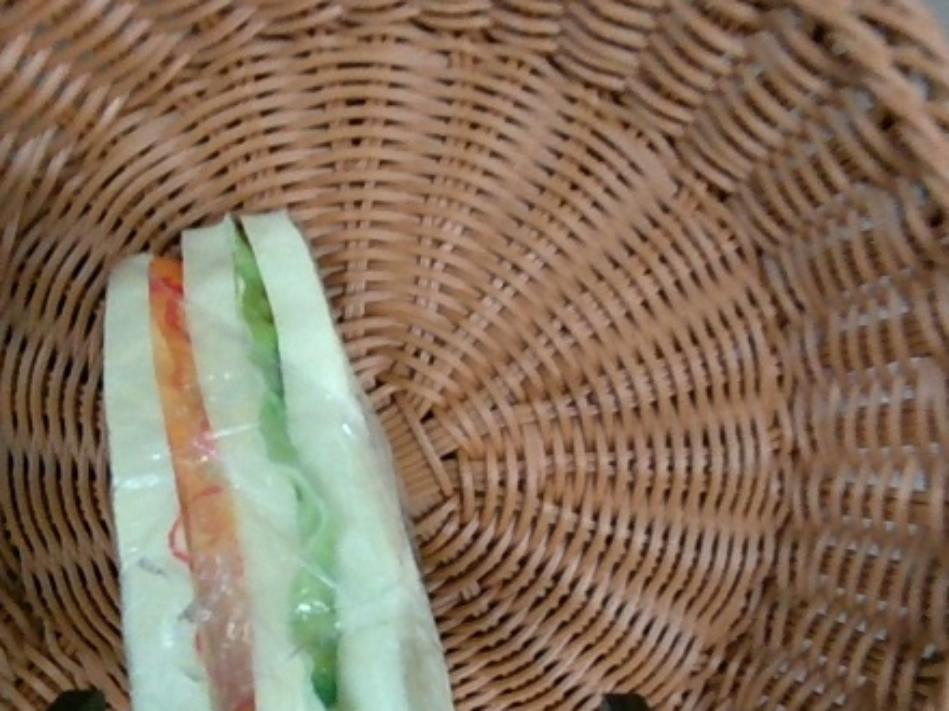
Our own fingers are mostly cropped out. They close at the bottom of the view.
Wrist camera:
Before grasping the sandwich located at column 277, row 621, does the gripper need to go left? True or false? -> True
